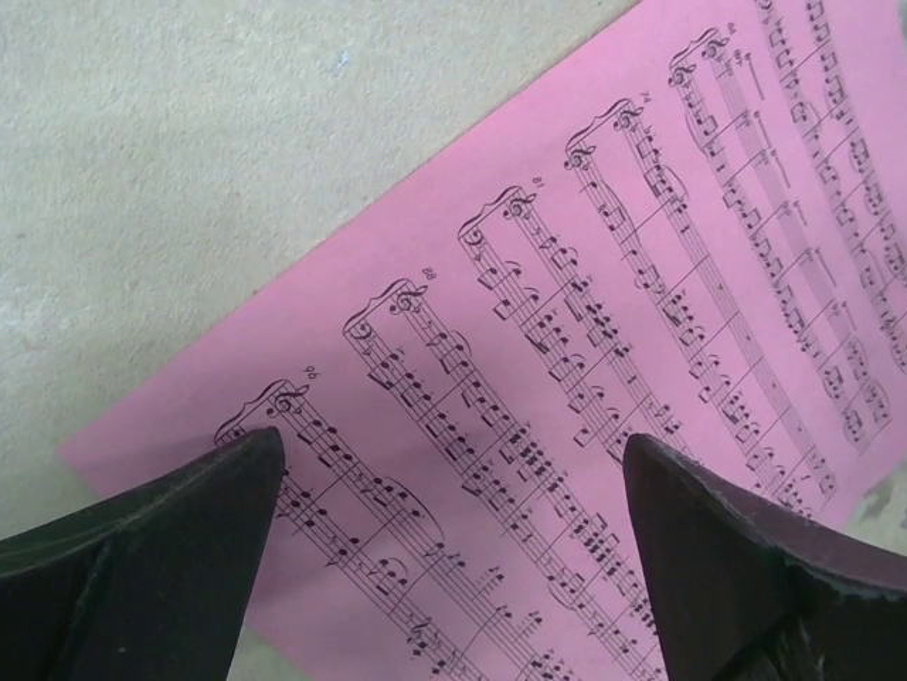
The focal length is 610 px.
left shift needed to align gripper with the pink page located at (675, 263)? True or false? false
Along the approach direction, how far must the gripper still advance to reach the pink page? about 0.072 m
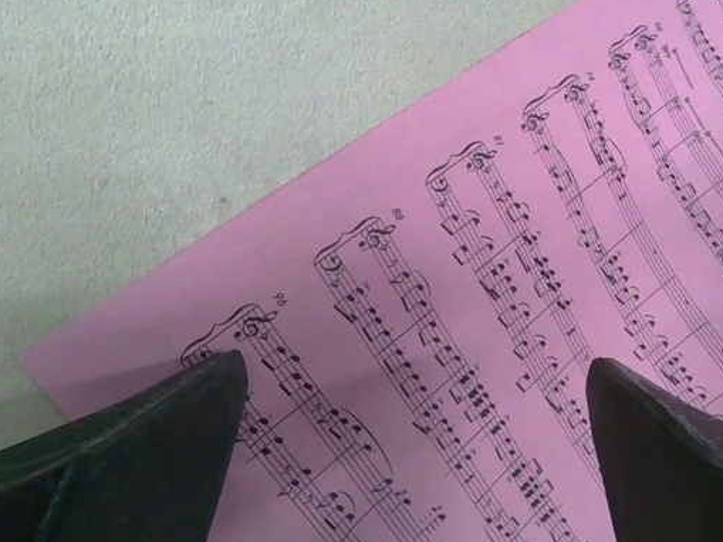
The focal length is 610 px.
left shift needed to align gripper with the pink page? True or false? false
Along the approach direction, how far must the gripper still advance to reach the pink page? about 0.087 m
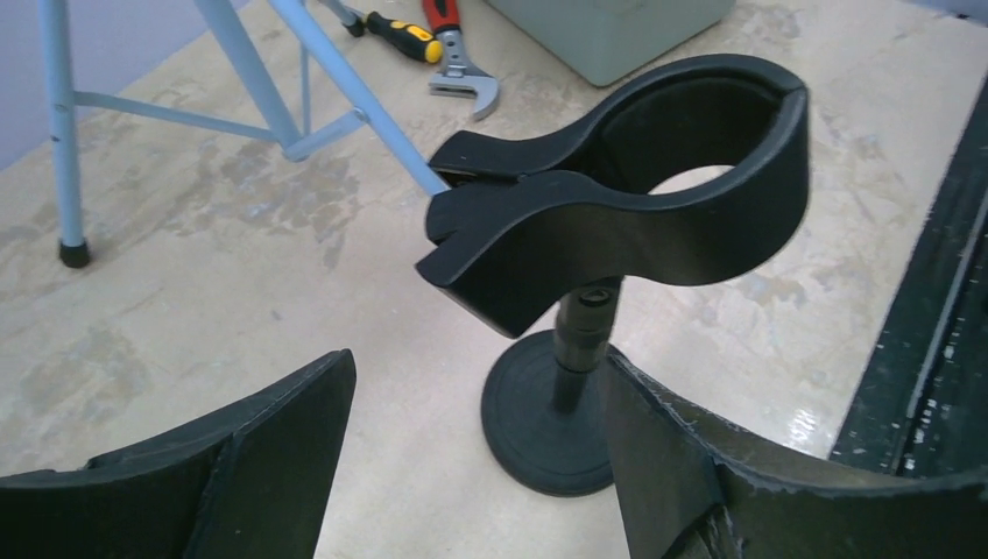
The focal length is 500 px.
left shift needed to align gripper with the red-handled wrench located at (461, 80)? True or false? true
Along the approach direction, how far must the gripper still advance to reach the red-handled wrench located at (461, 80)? about 0.374 m
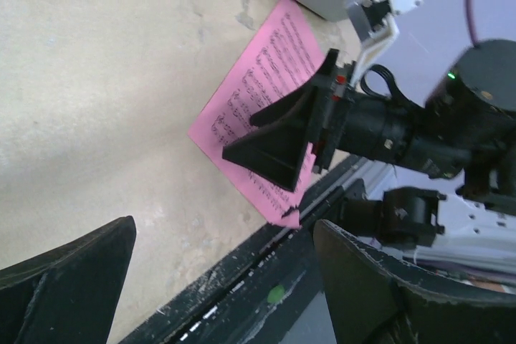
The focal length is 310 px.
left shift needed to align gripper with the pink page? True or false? false
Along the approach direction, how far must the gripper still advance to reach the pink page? about 0.322 m
